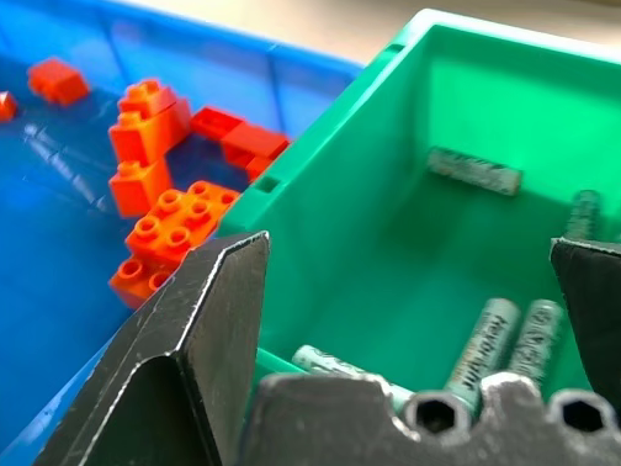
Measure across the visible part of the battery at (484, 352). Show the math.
True size ~ 1.4 cm
Edges: (467, 344), (499, 360)
Size in pixels = sqrt((499 - 467)**2 + (360 - 344)**2) = 36 px
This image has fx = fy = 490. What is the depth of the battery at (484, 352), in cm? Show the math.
Depth = focal length * true size / size in pixels = 490 * 1.4 / 36 = 19.1 cm
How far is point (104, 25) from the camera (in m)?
0.298
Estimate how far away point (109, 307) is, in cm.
22.1
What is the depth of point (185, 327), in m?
0.061
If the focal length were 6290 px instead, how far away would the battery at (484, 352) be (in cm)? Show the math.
Depth = focal length * true size / size in pixels = 6290 * 1.4 / 36 = 244.6 cm
